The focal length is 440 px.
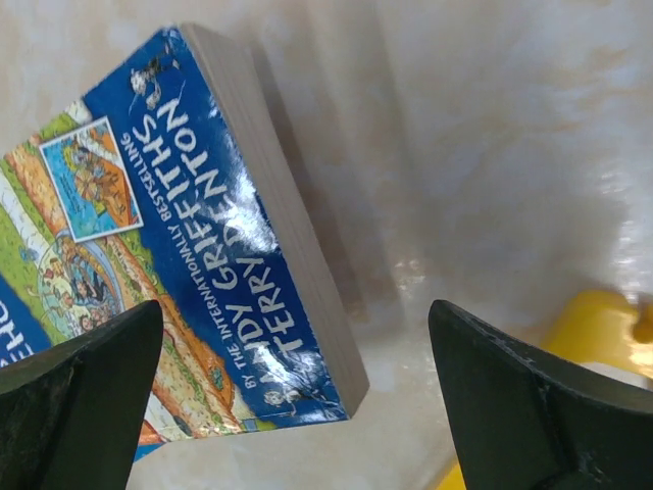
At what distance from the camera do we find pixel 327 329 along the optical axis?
0.466 feet

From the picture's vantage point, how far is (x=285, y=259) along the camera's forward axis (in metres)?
0.13

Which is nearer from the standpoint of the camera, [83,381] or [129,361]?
[83,381]

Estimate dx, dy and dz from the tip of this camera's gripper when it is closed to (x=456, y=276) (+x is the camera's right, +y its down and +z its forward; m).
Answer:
(0.057, -0.010, 0.013)

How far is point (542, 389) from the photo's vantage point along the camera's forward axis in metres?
0.08

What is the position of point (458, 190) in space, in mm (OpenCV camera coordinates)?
(46, -19, 157)

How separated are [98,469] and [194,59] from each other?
109 millimetres

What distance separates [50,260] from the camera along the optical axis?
17.4cm

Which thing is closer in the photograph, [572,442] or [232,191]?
[572,442]

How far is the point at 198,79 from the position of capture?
0.414 feet

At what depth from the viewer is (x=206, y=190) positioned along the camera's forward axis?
0.14 m

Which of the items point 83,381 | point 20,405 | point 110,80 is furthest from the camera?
point 110,80

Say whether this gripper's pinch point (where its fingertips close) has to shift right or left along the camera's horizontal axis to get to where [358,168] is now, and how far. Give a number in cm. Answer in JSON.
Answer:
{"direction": "right", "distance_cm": 2.2}

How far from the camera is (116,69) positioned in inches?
5.36

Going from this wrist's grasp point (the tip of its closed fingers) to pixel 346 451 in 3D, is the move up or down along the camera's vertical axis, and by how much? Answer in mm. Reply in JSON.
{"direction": "down", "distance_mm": 69}

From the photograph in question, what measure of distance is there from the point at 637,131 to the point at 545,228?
0.04m

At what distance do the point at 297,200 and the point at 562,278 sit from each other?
9.2cm

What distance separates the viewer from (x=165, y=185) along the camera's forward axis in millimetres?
143

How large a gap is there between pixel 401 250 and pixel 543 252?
48 millimetres

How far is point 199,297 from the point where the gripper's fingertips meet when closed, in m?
0.03

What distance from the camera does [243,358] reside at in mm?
148

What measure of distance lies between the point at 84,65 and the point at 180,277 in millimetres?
141

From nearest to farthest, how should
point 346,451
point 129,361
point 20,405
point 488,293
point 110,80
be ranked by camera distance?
point 20,405, point 129,361, point 110,80, point 488,293, point 346,451

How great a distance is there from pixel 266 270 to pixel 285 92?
80 millimetres

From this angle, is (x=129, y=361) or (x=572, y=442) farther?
(x=129, y=361)

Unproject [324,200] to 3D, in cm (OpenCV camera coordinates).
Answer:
(-0.1, -1.8, 17.7)

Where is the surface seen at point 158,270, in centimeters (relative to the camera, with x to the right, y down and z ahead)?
(-6.0, 0.9, 15.4)
